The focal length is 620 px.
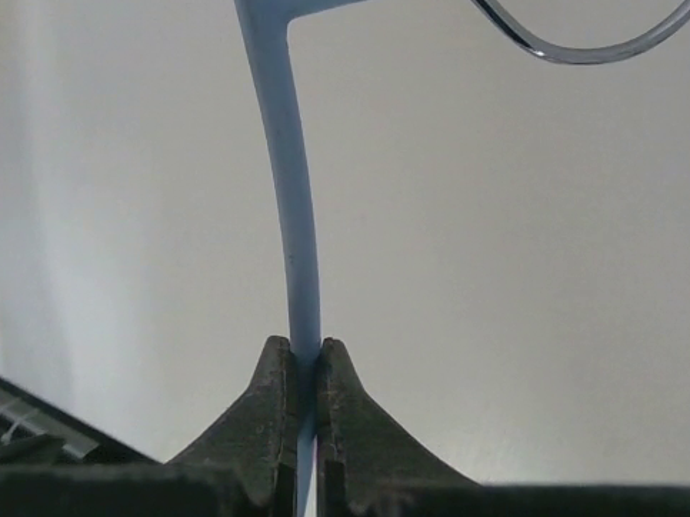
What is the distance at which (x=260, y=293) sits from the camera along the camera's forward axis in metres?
0.40

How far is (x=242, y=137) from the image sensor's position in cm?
37.2

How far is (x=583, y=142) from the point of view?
0.29 m

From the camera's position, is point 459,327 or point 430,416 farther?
point 430,416

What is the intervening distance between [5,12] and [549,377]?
1.426ft

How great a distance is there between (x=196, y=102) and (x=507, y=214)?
20.0cm

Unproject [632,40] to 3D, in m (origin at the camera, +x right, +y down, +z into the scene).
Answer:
(0.122, -0.093, 0.270)

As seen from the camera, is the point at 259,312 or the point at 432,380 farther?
the point at 259,312

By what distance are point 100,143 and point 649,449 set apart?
1.272 ft

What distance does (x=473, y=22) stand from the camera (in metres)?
0.30

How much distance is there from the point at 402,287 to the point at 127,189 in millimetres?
209

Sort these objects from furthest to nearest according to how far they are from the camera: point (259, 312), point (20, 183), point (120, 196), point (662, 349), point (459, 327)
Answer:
point (20, 183) → point (120, 196) → point (259, 312) → point (459, 327) → point (662, 349)

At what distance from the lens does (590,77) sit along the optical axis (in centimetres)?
28.1

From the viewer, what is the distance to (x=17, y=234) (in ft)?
1.64

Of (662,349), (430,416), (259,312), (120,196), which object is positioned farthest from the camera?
(120,196)

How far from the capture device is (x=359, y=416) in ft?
0.31

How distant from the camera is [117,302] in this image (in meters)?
0.47

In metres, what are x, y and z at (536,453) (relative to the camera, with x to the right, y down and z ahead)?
(0.107, 0.110, 0.348)

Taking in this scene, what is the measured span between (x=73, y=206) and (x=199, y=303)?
0.13 m

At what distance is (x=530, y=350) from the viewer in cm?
33.2

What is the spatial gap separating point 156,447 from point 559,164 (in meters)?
0.39

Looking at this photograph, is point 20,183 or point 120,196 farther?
point 20,183

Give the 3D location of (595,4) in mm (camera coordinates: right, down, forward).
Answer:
(107, -109, 273)
